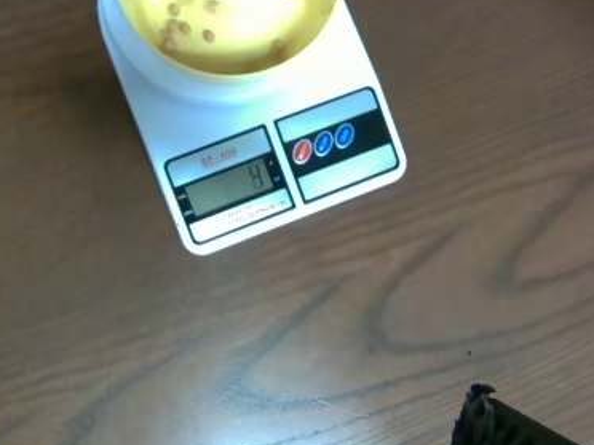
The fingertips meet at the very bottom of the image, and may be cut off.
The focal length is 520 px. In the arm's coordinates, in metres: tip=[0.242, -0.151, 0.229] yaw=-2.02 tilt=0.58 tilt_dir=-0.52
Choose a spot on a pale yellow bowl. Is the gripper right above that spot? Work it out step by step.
Pale yellow bowl: at (227, 11)
Going straight down, the gripper lands at: (199, 340)
Offset right in the image: about 0.013 m
Offset up in the image: about 0.194 m
Image right, in the arm's axes = (cos(yaw), sin(yaw)) = (cos(-2.02), sin(-2.02)) = (-0.434, -0.901)
Image up, in the arm's axes = (-sin(yaw), cos(yaw)) = (0.901, -0.434)
Move = offset right * image right + offset up * image up = 0.013 * (-0.434, -0.901) + 0.194 * (0.901, -0.434) = (0.169, -0.096) m
New position = tip + move = (0.242, -0.151) + (0.169, -0.096) = (0.411, -0.247) m
Distance to move = sqrt(0.169^2 + (-0.096)^2) = 0.194 m
Lined up (within 0.02 m)? 0.194 >= 0.02, so no
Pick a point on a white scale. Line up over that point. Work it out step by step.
White scale: at (270, 147)
Going straight down, the gripper lands at: (199, 340)
Offset right in the image: about 0.042 m
Offset up in the image: about 0.119 m
Image right, in the arm's axes = (cos(yaw), sin(yaw)) = (cos(-2.02), sin(-2.02)) = (-0.434, -0.901)
Image up, in the arm's axes = (-sin(yaw), cos(yaw)) = (0.901, -0.434)
Move = offset right * image right + offset up * image up = 0.042 * (-0.434, -0.901) + 0.119 * (0.901, -0.434) = (0.089, -0.089) m
New position = tip + move = (0.242, -0.151) + (0.089, -0.089) = (0.331, -0.240) m
Distance to move = sqrt(0.089^2 + (-0.089)^2) = 0.126 m
Lined up before moving (within 0.02 m)? 0.126 >= 0.02, so no
